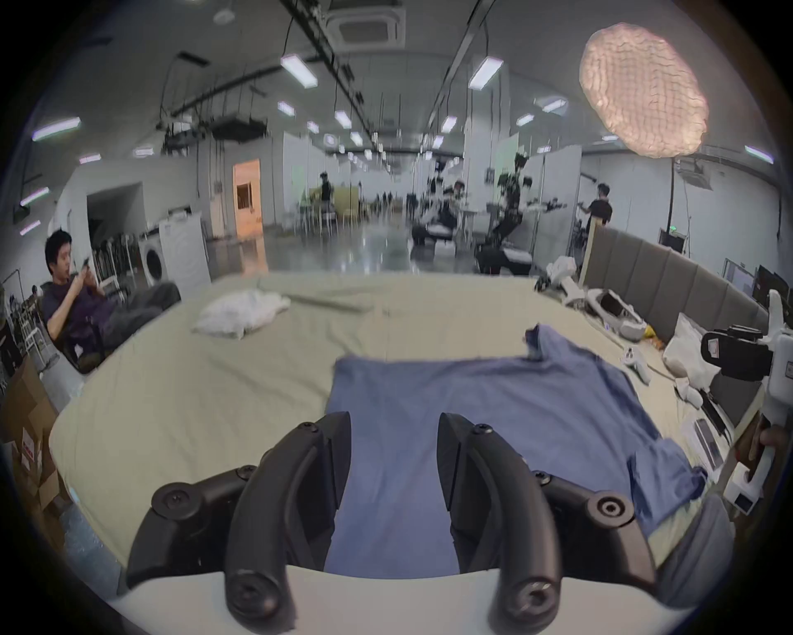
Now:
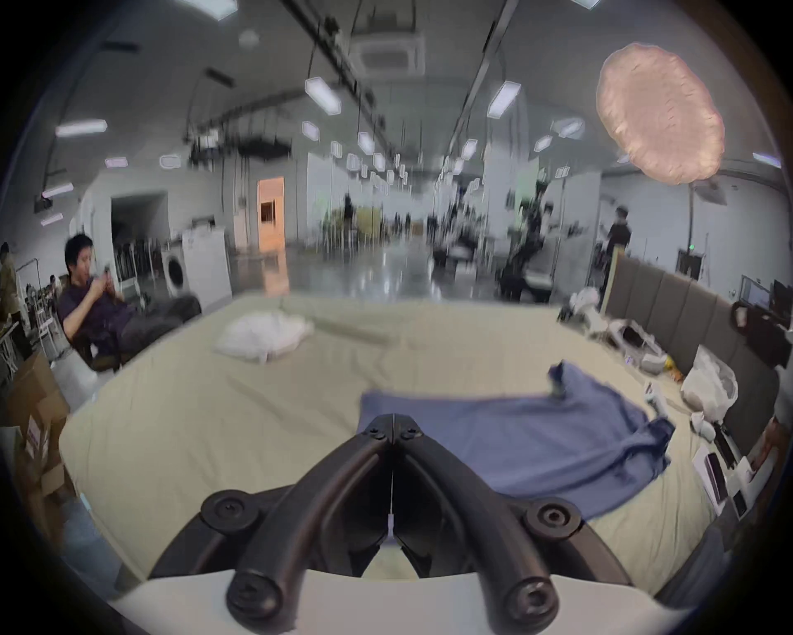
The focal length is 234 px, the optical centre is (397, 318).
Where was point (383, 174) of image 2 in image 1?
[361, 152]
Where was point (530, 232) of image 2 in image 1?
[509, 207]
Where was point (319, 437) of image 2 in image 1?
[294, 404]
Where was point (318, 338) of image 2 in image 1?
[294, 311]
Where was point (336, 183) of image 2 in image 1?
[313, 162]
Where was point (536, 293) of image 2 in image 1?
[515, 268]
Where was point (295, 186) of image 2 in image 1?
[271, 167]
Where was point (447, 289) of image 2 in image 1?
[427, 267]
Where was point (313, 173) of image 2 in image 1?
[289, 152]
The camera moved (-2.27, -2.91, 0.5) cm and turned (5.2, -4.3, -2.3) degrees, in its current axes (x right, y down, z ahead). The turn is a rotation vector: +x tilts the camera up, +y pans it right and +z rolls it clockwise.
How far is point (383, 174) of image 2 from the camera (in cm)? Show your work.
Same point in image 1: (361, 152)
Lens distortion: too large to triangulate
Depth by eye ≈ 593.0 cm
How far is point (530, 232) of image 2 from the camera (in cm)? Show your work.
Same point in image 1: (509, 207)
Lens distortion: too large to triangulate
Depth by eye ≈ 235.6 cm
